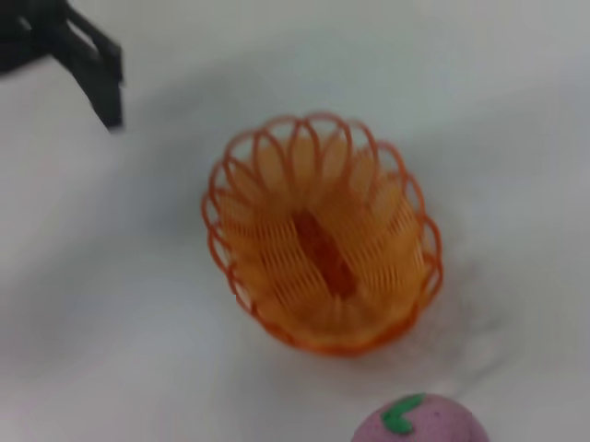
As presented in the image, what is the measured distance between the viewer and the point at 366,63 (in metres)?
0.470

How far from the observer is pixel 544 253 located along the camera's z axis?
0.331 m

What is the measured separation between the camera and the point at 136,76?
52.3 centimetres

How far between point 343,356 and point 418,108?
0.207m

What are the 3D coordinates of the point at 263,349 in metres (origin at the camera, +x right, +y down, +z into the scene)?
(-0.022, 0.075, 0.328)

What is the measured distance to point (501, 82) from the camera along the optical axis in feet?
1.392

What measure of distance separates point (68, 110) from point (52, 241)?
0.153 meters

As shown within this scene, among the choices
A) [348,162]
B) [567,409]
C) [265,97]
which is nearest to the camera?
[567,409]

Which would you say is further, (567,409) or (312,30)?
(312,30)

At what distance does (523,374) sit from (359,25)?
13.37 inches

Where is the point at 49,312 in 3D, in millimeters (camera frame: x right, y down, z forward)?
(-167, 60, 373)

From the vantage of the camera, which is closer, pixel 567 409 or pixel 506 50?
pixel 567 409

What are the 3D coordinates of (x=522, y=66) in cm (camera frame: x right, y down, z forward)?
(16.9, -11.9, 43.1)

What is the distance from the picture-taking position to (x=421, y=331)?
0.316 metres

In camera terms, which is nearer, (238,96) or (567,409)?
(567,409)

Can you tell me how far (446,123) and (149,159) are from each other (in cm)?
23.1

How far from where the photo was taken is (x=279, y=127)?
1.413ft

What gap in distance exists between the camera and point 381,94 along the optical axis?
1.453ft

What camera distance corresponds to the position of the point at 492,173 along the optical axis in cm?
37.3

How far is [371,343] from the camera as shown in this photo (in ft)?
0.998

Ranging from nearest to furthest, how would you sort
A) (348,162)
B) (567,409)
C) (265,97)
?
(567,409), (348,162), (265,97)

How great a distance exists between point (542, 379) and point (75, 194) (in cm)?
35.1

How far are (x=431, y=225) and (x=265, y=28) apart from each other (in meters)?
0.285
